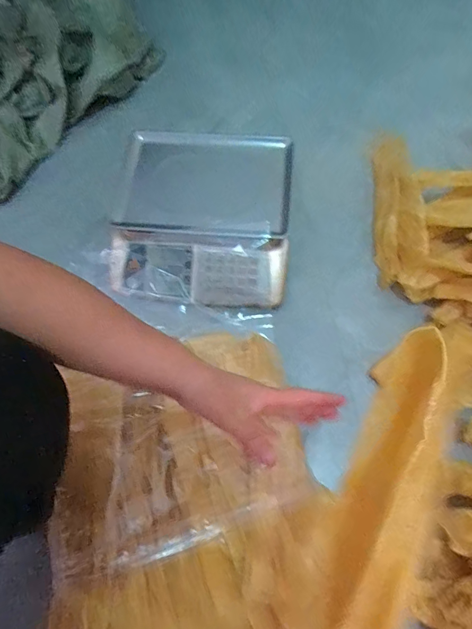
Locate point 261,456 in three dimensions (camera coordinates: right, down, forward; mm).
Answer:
(34, 192, 470)

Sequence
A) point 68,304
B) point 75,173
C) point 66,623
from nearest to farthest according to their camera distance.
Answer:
point 68,304
point 66,623
point 75,173

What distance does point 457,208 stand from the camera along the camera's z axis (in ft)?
2.153

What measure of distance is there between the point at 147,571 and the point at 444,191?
2.542 feet

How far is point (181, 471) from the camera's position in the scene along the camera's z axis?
1.478ft

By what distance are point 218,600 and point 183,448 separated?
0.567 feet

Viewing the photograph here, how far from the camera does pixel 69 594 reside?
38.8 centimetres

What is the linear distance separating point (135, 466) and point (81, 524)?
0.085 m

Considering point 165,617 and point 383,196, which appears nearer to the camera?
point 165,617

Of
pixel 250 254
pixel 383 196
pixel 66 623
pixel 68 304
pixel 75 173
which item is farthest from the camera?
pixel 75 173

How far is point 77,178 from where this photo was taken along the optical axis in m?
0.844

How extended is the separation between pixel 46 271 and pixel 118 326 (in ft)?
0.254

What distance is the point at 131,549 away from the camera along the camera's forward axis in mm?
402

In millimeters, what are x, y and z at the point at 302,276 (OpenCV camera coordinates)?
(133, -77, 696)

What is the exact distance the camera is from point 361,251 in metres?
0.724

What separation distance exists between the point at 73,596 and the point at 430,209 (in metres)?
0.801

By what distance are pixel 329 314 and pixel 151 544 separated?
0.477m

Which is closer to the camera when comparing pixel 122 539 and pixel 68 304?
pixel 68 304

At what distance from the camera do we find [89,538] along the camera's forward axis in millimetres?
407

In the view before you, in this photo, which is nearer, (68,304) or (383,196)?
(68,304)

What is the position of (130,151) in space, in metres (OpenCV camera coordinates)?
(-0.225, -0.347, 0.745)

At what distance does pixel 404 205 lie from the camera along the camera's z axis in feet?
2.265

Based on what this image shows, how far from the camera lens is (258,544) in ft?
1.384
